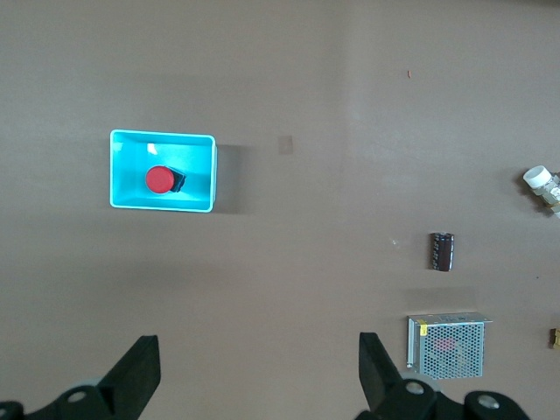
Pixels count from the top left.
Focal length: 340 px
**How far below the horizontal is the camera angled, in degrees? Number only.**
84

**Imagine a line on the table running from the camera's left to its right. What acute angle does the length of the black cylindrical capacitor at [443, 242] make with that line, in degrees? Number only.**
88

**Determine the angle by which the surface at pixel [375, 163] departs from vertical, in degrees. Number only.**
90

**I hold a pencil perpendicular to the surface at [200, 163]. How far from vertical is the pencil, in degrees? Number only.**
1

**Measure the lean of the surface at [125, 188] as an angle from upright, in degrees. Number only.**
7

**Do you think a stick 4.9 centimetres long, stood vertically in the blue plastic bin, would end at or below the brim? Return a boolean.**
true

